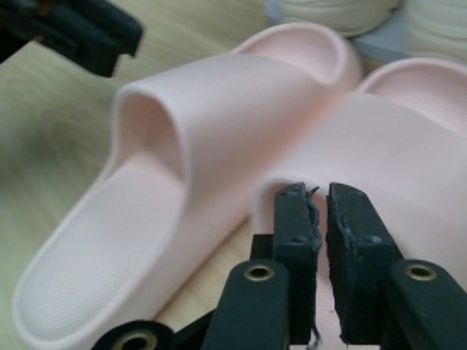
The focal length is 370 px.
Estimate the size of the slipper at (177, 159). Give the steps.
True size ≈ 24.0 cm
Edges: (25, 340), (292, 23)
Size in pixels = √((292 - 25)² + (340 - 23)²) = 414 px
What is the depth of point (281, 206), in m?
0.096
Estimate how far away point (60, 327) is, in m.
0.189
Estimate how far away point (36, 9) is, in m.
0.189
